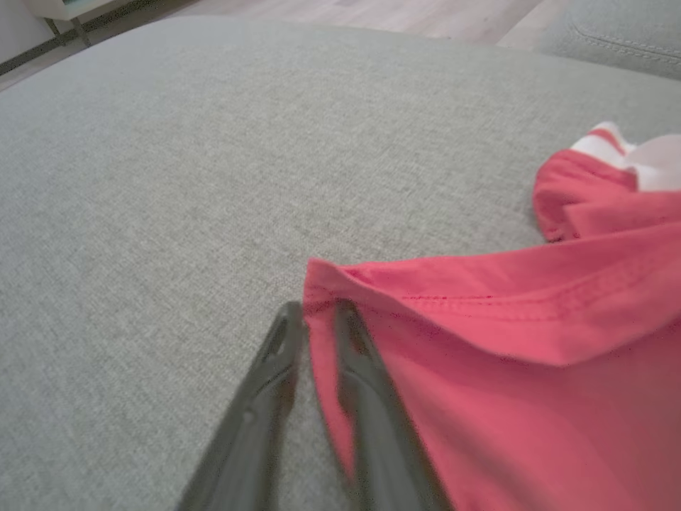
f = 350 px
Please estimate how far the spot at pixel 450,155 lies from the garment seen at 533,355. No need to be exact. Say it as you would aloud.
nine centimetres
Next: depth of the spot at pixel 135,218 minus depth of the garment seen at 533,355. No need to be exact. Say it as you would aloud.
six centimetres
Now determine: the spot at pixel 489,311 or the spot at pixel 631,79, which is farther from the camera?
the spot at pixel 631,79
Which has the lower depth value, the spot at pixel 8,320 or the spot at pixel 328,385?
the spot at pixel 328,385
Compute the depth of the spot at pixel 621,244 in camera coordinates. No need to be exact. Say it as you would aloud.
nine centimetres
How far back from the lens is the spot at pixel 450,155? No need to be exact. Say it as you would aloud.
fifteen centimetres
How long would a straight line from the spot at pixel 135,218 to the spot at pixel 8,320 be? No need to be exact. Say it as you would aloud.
six centimetres
